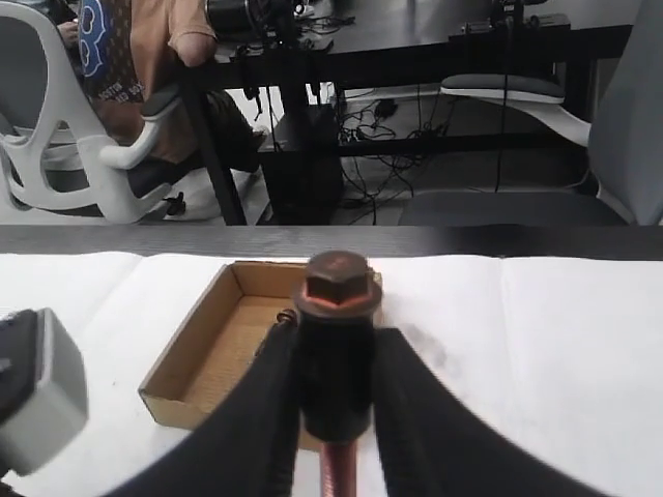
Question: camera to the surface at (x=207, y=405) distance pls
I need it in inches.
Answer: 15.9 in

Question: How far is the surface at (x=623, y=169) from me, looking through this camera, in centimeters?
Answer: 89.6 cm

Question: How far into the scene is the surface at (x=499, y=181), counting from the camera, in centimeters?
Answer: 191.1 cm

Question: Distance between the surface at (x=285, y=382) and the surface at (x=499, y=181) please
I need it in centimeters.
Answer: 193.8 cm

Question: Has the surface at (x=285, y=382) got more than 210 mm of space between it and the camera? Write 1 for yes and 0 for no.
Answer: 0

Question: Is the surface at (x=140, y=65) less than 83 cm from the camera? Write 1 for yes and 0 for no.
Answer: 0

